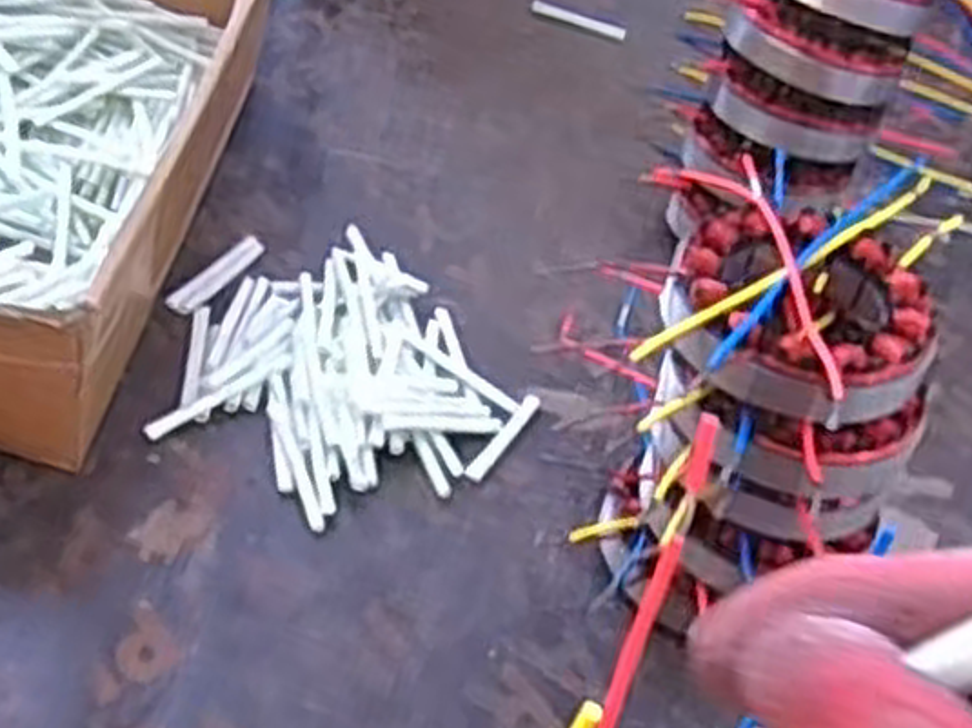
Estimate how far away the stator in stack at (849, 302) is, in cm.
45.1
